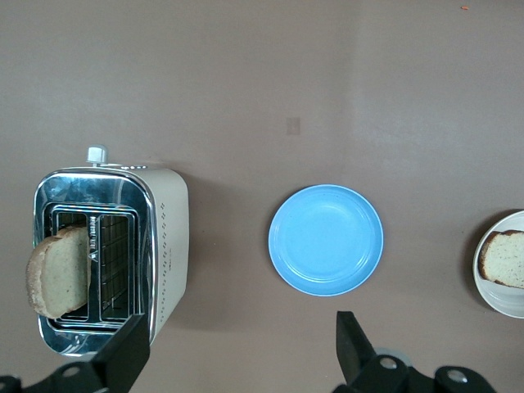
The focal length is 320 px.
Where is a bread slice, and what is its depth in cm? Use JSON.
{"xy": [59, 269], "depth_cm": 37.2}
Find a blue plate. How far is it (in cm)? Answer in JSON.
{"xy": [326, 233], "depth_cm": 56.3}
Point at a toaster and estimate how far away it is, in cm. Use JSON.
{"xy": [132, 208], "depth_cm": 38.1}
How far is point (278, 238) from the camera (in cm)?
55.9
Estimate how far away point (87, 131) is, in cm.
55.0
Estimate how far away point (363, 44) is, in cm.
52.7
